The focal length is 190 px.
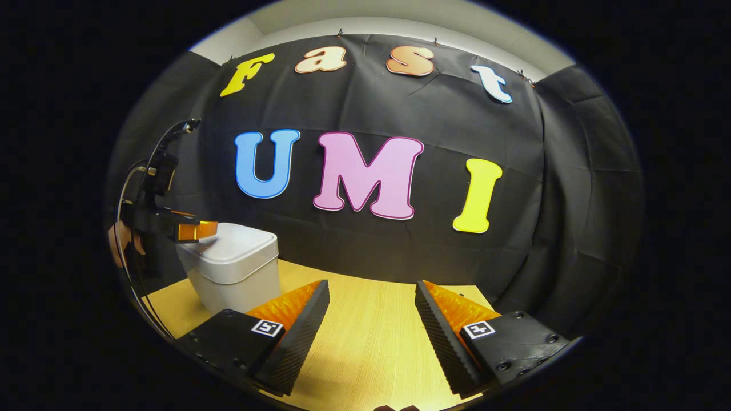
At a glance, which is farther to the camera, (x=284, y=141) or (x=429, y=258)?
(x=429, y=258)

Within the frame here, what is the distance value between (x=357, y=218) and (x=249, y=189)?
19.56 inches

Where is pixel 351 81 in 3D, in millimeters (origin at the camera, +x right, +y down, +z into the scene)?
(-68, -586, 553)

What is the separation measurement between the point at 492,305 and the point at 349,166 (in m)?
1.113

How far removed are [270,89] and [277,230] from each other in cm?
75.5

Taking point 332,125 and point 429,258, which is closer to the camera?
point 332,125

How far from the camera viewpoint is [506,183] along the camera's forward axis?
1.869ft

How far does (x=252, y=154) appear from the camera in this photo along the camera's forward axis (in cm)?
62.2

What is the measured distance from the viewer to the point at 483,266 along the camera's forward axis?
67.0 centimetres

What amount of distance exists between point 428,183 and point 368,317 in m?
0.547

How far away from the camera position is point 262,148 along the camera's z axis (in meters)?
0.620

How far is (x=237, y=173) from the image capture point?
643mm

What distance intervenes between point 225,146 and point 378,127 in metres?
0.724

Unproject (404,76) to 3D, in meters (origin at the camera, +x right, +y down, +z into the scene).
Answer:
(0.145, -0.621, 0.534)

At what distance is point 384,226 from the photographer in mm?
660

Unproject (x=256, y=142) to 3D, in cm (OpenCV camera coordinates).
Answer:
(-47.3, -32.6, 61.0)

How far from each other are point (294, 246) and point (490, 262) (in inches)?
35.23

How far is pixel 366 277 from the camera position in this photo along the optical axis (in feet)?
2.465

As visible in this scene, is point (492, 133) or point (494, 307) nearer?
point (492, 133)

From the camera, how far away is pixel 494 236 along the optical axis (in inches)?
24.78

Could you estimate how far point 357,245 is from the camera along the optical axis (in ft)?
2.295
